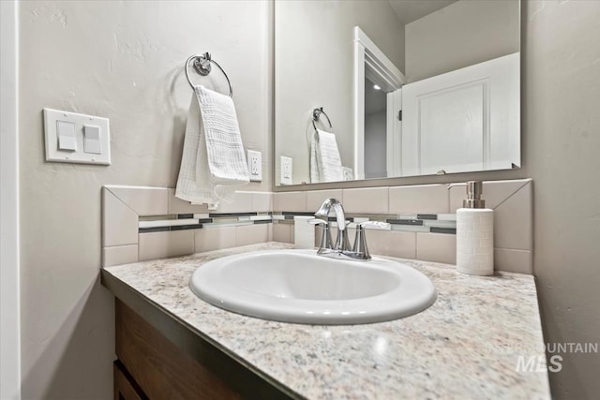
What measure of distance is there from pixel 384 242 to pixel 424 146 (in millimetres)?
296

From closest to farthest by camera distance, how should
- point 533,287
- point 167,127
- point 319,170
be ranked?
point 533,287
point 167,127
point 319,170

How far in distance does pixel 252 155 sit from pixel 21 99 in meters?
0.64

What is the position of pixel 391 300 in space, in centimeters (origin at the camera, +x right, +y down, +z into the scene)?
(13, 15, 40)

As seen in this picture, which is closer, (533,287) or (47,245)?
(533,287)

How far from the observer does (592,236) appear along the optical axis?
0.53 metres

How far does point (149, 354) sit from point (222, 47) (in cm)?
96

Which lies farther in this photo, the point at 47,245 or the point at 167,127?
the point at 167,127

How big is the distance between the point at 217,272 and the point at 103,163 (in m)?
0.42

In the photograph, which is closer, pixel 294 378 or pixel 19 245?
pixel 294 378

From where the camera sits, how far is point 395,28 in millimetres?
834

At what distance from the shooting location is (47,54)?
620 millimetres

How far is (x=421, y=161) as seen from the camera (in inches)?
30.0

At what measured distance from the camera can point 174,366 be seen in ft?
1.48

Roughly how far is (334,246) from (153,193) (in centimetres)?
55

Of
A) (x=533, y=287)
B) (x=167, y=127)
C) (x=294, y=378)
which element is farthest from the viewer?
(x=167, y=127)

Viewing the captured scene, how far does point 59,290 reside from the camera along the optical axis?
628 millimetres

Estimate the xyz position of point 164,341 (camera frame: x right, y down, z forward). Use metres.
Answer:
(-0.24, 0.26, 0.48)

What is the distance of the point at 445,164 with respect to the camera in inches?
28.4

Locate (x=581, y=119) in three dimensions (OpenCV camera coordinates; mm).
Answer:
(565, -162, 538)

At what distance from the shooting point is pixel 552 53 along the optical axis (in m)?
0.58

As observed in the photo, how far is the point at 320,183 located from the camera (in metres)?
0.99

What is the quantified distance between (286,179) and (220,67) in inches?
18.5
